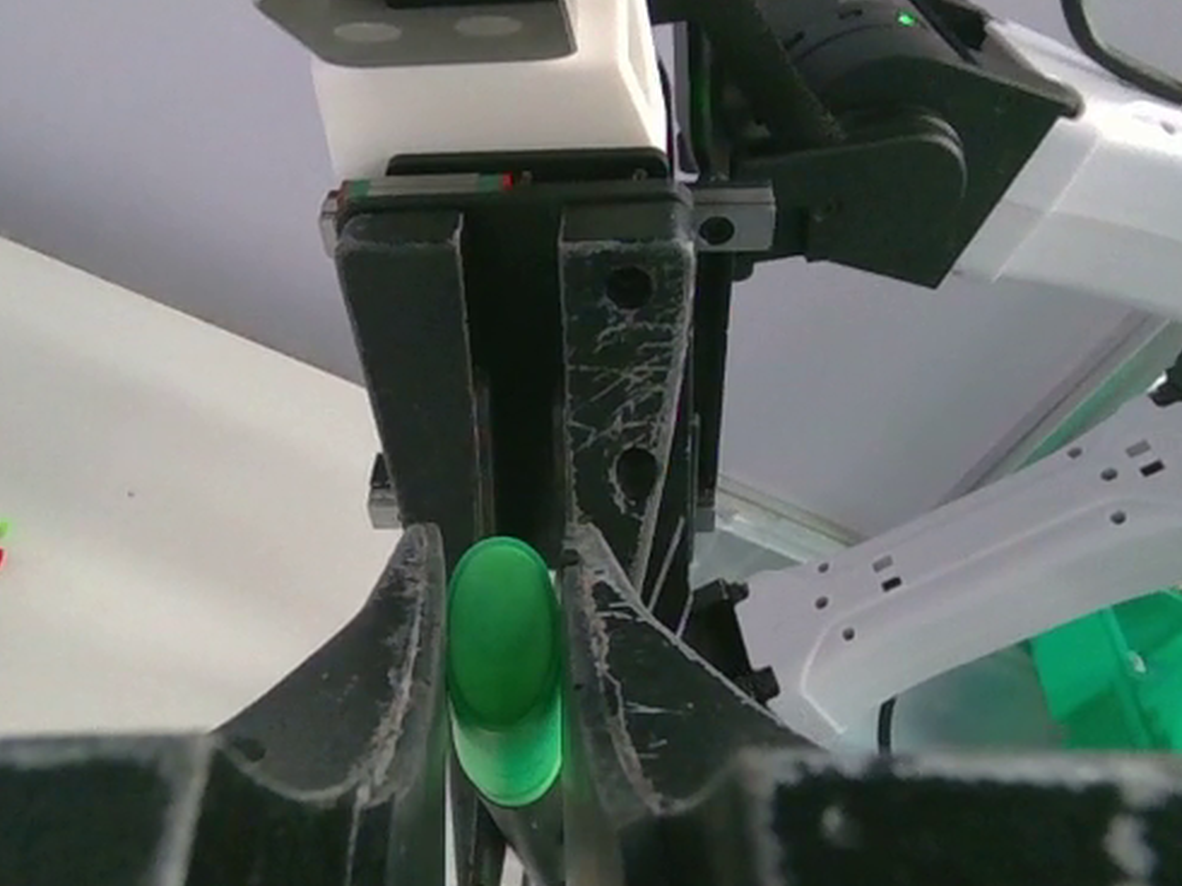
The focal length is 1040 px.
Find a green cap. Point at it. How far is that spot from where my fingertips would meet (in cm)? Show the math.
Where the fingertips would meet: pixel (511, 548), depth ~ 14.9 cm
Green cap: pixel (499, 600), depth ~ 12.4 cm
Ahead = object depth - fingertip depth = 12.4 - 14.9 = -2.5 cm
Right of the fingertips ~ -0.1 cm
Down from the fingertips ~ 0.3 cm
Distance = sqrt(ahead**2 + right**2 + down**2) = sqrt((-2.5)**2 + (-0.1)**2 + 0.3**2) = 2.5 cm
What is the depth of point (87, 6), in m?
0.627
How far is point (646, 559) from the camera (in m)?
0.183
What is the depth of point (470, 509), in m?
0.186
